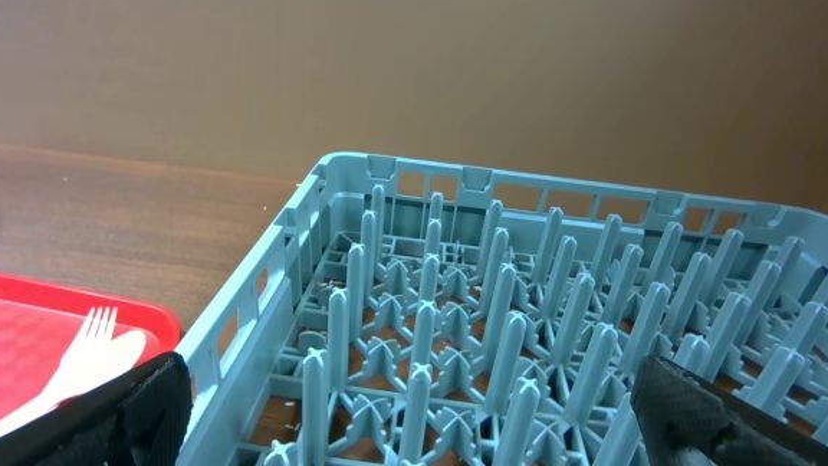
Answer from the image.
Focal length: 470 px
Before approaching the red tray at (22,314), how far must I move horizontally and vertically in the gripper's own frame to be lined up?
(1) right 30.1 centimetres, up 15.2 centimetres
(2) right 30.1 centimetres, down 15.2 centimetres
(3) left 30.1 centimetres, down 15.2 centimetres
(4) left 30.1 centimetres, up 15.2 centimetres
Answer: 3
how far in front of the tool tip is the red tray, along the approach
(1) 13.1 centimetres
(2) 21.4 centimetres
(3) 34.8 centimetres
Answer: 2
